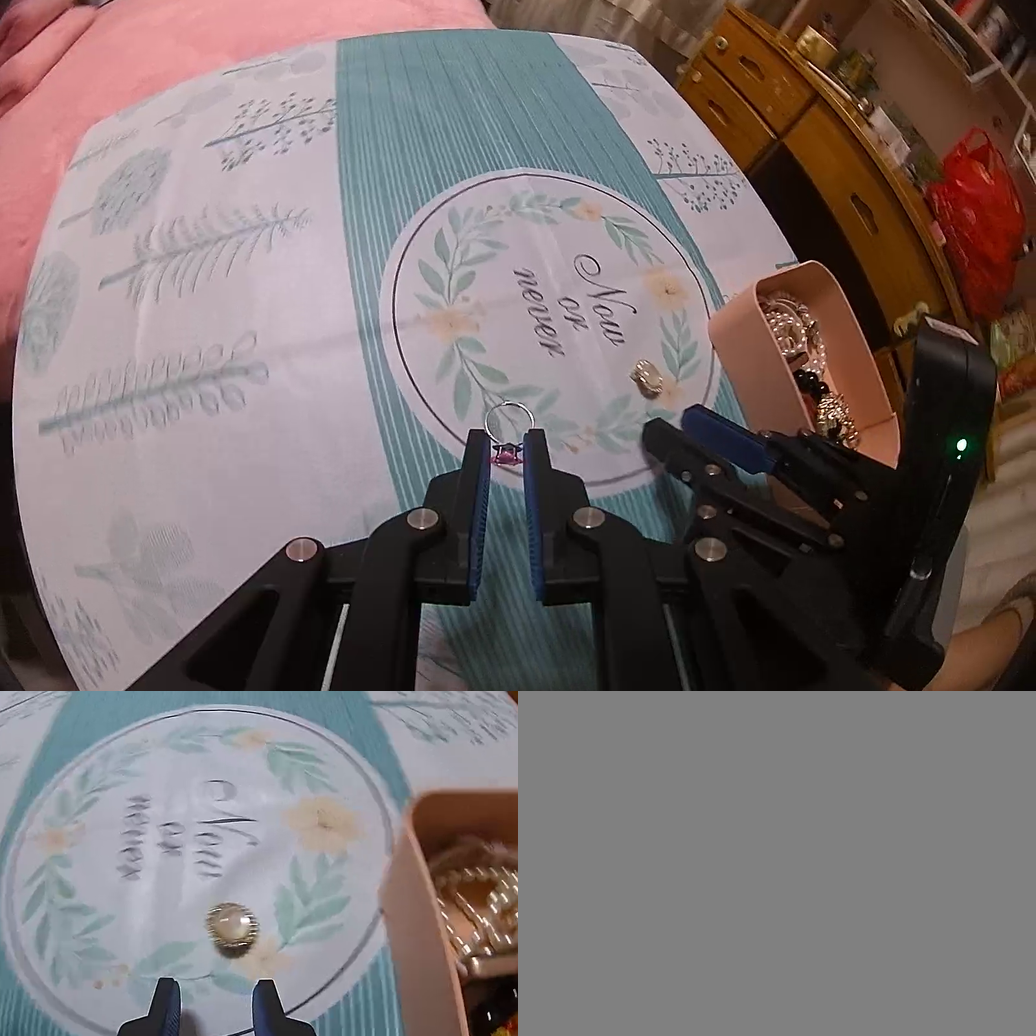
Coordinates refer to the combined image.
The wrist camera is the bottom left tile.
Q: Confirm or deny: the pearl brooch at (231,930) is wider than 0.3 inches. Write 1 for yes and 0 for no.
A: 1
Q: Depth estimate for the pink tray at (421,922), please. Give it in inches. A rough figure will do. Just the number.
A: 4
Q: How far does the pearl brooch at (231,930) lie from the point of view of this shot (inches)? A rough figure will do. Just the number.
A: 6
Q: Q: distance between the pink tray at (421,922) and the pearl brooch at (231,930) (inches)? A rough figure will do. Just the number.
A: 3
